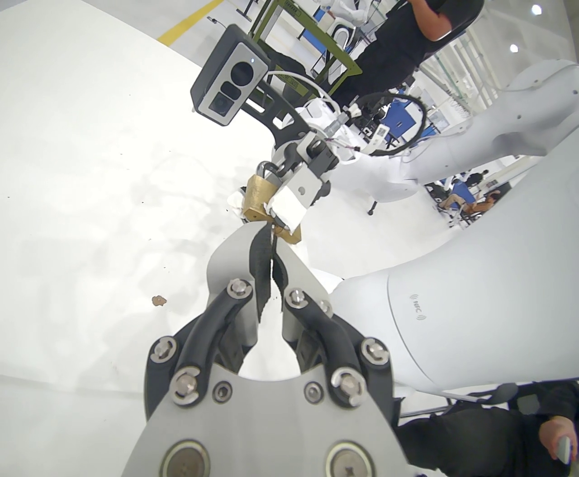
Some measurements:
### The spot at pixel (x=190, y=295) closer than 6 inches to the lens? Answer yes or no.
no

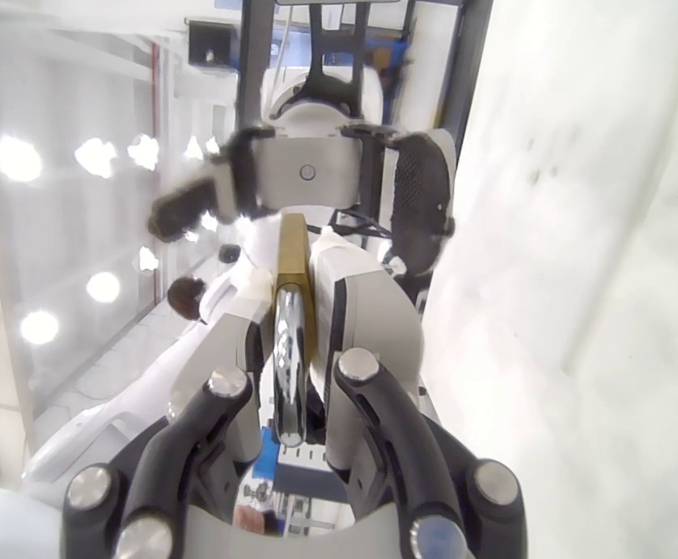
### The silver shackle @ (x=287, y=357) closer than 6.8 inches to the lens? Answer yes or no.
yes

